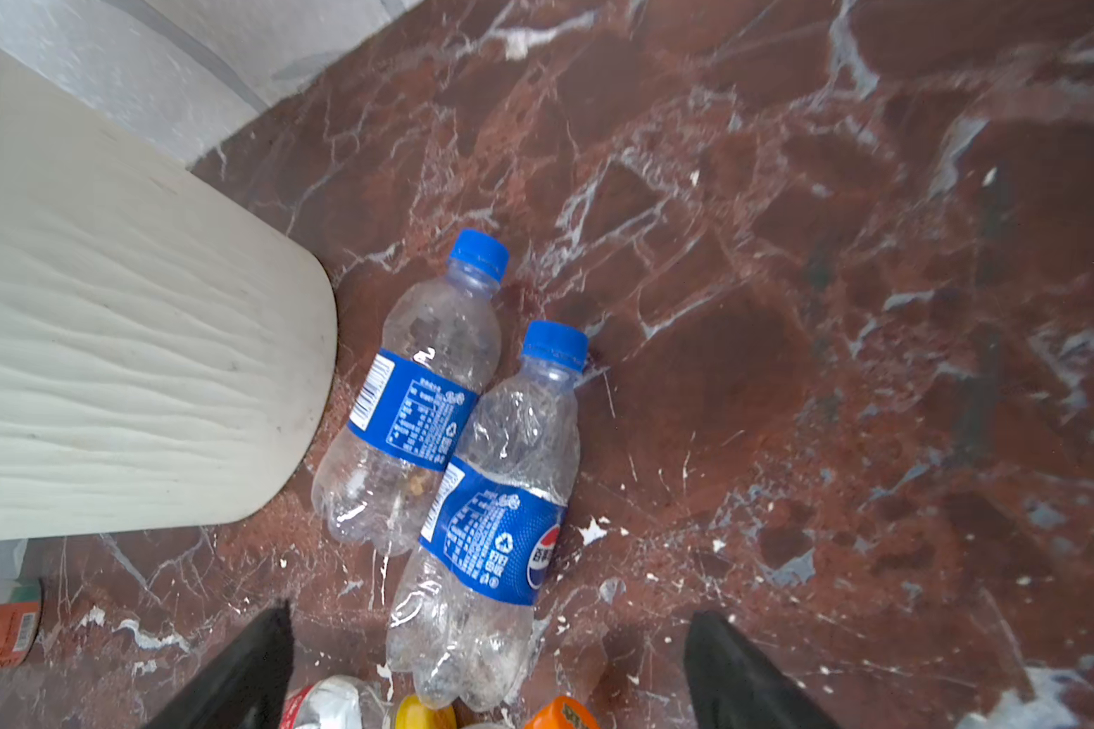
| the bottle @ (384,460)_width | 5.2 cm. |
